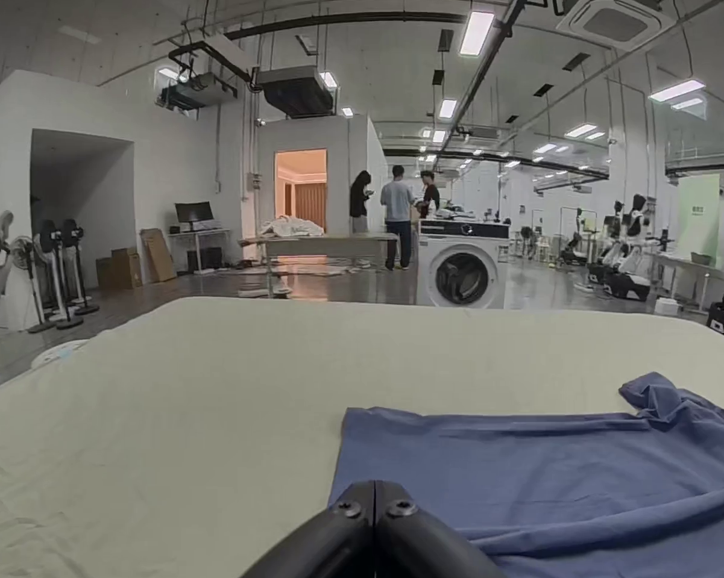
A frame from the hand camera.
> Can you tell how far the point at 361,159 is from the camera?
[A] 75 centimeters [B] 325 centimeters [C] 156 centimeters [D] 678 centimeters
D
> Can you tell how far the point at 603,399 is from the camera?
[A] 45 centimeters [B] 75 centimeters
A
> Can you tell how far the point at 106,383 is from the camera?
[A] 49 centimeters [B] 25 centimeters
A
